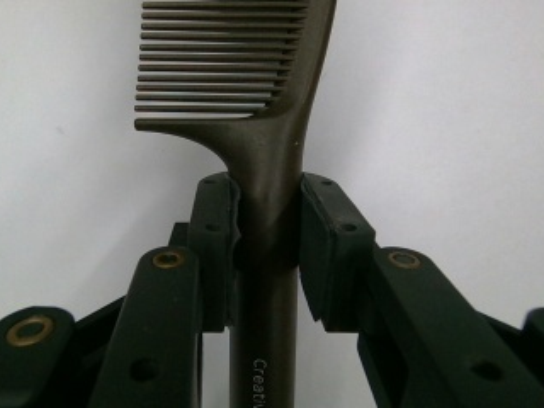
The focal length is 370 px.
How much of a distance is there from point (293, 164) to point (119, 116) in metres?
0.084

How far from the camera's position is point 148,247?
0.138m

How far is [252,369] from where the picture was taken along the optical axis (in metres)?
0.091

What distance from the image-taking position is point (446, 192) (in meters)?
0.152

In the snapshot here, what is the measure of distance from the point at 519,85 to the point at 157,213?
0.157 metres

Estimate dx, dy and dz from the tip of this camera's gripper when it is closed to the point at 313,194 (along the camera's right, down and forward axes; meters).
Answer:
(0.010, -0.004, -0.016)

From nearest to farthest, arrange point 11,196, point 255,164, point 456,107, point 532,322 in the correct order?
point 532,322
point 255,164
point 11,196
point 456,107

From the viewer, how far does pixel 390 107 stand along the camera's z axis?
0.155 m

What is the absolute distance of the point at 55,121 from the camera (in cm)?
14.1

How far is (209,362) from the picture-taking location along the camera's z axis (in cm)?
12.9

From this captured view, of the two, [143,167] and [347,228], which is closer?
[347,228]

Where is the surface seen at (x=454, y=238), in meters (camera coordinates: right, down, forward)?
(0.071, 0.014, 0.150)

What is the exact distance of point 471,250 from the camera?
15.0 cm

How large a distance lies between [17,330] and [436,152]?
0.151 metres

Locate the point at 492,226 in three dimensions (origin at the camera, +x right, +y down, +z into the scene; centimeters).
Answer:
(8.6, 0.9, 15.2)

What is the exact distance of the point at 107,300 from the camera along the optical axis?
0.440 feet

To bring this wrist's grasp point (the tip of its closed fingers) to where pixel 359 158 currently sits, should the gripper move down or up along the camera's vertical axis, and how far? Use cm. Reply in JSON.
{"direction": "up", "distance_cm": 2.0}

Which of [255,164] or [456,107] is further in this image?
[456,107]

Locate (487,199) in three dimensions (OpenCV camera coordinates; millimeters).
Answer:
(85, -2, 153)

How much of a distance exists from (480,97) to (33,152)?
183mm

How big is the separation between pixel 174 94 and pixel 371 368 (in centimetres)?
7.3

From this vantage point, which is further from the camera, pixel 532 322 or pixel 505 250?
pixel 505 250

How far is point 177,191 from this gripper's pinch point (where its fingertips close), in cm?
4.8

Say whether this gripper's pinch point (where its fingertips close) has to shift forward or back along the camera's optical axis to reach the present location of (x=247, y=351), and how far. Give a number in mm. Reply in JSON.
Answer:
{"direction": "back", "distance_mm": 20}

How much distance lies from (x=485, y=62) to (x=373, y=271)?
132mm

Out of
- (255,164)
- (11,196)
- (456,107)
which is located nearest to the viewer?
(255,164)

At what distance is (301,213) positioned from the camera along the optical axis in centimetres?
10.0
